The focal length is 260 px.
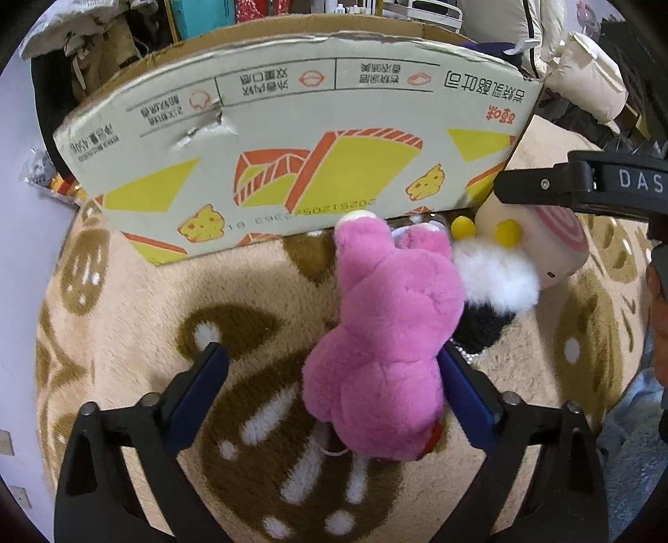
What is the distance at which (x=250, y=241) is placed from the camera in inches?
5.71

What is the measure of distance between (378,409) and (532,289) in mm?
100

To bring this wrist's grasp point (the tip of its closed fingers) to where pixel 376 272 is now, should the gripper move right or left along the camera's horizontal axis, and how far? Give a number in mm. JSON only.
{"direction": "right", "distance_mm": 18}

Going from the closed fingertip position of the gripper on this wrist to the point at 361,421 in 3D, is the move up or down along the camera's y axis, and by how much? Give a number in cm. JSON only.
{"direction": "down", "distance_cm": 1.8}

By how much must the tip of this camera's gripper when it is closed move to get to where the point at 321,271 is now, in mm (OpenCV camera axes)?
(-5, -35, 12)

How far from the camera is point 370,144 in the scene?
0.339 feet

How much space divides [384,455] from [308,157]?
0.408 feet

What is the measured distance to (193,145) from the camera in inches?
3.19

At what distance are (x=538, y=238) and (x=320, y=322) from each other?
0.128 meters

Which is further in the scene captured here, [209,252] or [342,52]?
[209,252]

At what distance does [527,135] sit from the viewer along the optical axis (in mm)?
249

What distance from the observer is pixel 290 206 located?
12.8 cm

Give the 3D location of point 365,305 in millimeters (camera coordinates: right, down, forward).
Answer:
(13, 12, 94)

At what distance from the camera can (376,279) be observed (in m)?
0.097

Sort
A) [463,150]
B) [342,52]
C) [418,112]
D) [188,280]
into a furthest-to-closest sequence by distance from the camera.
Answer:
1. [188,280]
2. [463,150]
3. [418,112]
4. [342,52]

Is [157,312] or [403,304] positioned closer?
[403,304]

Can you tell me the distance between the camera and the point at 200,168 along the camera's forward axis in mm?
92

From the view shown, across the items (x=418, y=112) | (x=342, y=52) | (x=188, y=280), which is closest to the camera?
(x=342, y=52)

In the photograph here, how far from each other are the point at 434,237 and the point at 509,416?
0.280 ft

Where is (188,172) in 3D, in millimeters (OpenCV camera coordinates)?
(-60, -42, 91)

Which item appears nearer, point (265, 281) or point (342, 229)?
point (342, 229)

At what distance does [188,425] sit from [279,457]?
0.059 meters

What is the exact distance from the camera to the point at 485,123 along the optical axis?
98mm

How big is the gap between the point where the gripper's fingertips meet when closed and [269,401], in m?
0.045

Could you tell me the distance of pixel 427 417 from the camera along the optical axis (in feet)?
0.246

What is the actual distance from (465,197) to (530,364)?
0.120 metres

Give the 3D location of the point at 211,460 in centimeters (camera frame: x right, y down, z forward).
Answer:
(-6.3, 10.0, 9.8)
